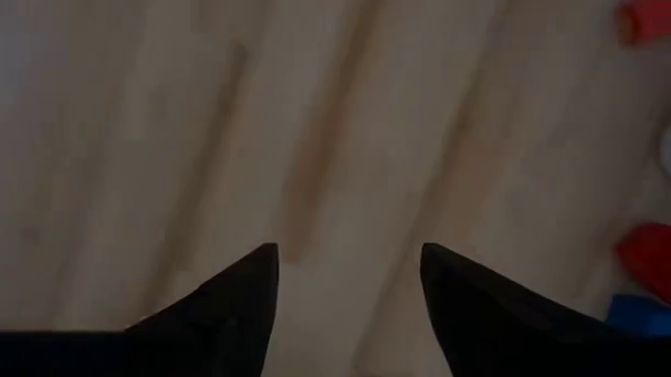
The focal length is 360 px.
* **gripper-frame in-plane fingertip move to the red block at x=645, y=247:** 21.4cm to the right and 5.8cm down
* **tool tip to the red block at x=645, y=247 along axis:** 12.3cm
